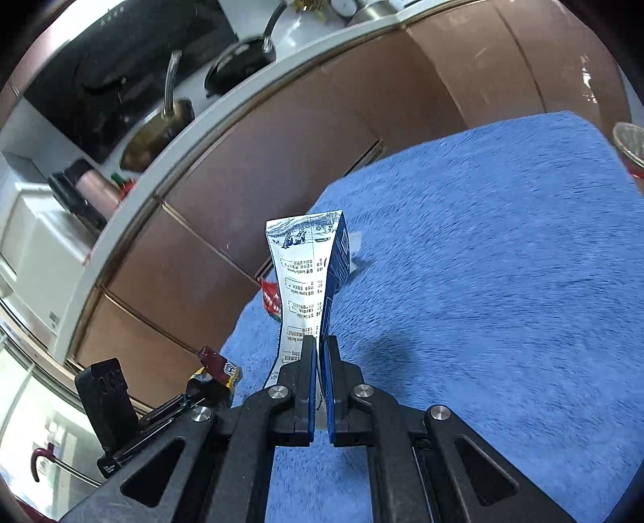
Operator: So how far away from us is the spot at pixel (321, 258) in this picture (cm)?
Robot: approx. 13.7 centimeters
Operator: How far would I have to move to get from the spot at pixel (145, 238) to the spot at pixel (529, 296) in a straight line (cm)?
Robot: approx. 64.7 centimeters
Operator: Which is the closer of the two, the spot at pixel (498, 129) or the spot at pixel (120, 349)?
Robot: the spot at pixel (498, 129)
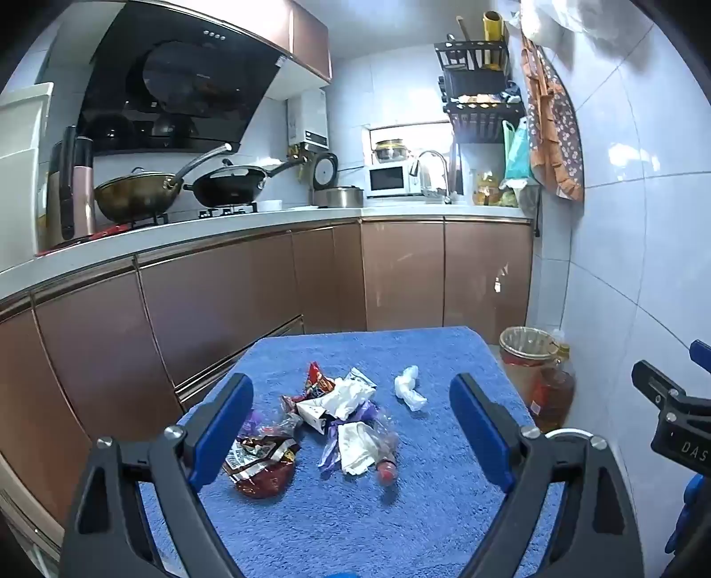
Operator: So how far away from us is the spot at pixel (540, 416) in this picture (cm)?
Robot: approx. 75.6 centimeters
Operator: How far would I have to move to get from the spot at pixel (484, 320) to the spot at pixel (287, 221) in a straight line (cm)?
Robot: approx. 105.0 centimeters
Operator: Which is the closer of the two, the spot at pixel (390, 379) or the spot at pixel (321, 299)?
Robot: the spot at pixel (390, 379)
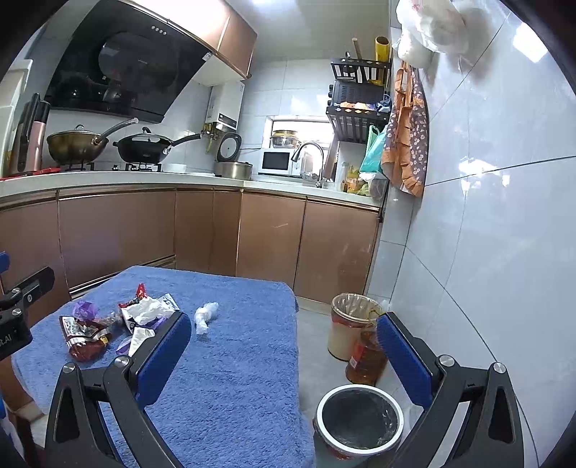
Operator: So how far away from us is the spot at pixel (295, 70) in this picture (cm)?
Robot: approx. 159.1 centimeters
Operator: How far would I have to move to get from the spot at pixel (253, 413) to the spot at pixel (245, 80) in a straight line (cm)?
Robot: approx. 247.5 centimeters
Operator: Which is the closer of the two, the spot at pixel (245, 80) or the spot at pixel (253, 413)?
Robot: the spot at pixel (253, 413)
